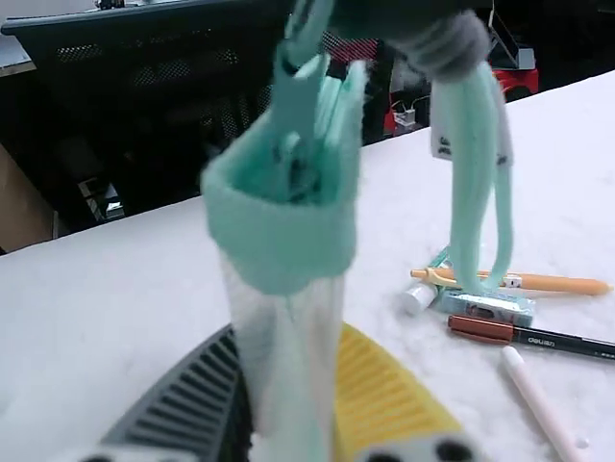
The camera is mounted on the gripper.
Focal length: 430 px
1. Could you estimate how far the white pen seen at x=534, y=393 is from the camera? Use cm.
About 25.1 cm
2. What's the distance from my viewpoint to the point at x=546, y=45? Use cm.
About 153.3 cm
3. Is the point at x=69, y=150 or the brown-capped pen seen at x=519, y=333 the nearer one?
The brown-capped pen seen at x=519, y=333
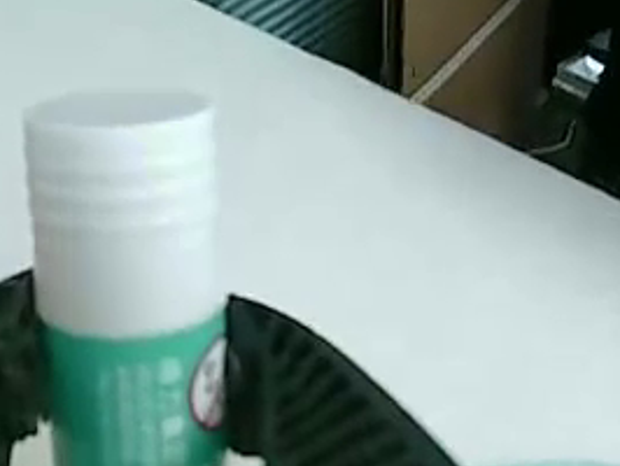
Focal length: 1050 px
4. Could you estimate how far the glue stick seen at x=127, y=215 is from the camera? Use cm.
About 11.6 cm
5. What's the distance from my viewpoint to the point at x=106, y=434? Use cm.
About 12.4 cm
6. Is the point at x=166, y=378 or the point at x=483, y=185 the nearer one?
The point at x=166, y=378
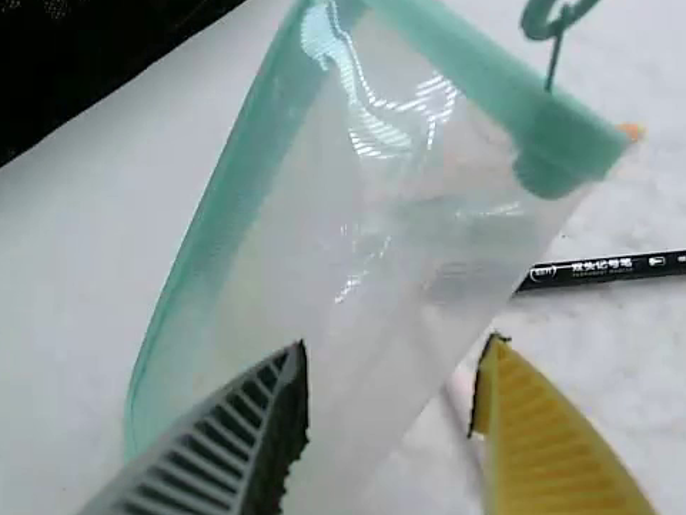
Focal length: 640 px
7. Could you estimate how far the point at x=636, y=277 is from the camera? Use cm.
About 26.4 cm
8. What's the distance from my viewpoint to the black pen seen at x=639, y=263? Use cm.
About 26.1 cm
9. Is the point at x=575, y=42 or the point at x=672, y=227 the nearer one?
The point at x=672, y=227
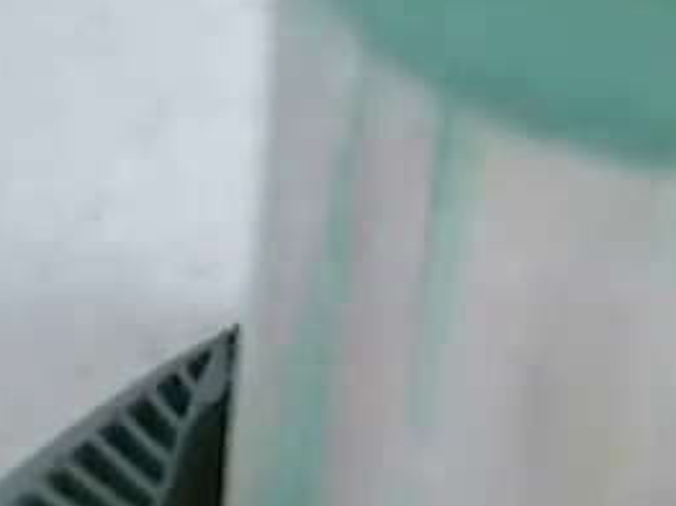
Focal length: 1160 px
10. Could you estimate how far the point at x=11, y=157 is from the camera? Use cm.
About 30.4 cm
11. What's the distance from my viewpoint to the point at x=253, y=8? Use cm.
About 34.2 cm
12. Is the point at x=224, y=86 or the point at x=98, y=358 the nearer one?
The point at x=98, y=358
